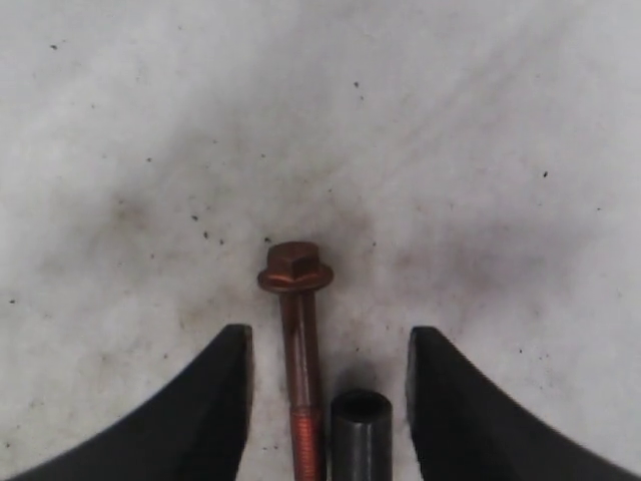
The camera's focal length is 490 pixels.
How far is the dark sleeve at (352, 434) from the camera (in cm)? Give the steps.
True size ≈ 1.8 cm
Edges: (330, 434), (392, 434)
Size in the image = 392 - 330 = 62 px
Distance from the camera = focal length × true size / size in the image = 490 × 1.8 / 62 = 14.2 cm
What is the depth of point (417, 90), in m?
0.141
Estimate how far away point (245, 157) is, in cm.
13.8
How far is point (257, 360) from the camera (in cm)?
14.9
